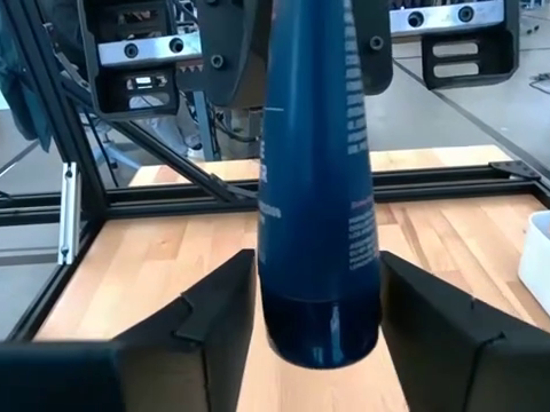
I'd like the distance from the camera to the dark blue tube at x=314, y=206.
7.1 centimeters.
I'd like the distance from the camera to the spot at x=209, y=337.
6.2 centimeters.
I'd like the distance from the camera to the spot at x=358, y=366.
37.2 centimeters.
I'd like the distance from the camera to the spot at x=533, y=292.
42.8 centimeters.
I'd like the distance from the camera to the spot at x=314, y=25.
6.5 centimeters.
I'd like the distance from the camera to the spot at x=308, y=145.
6.9 centimeters.
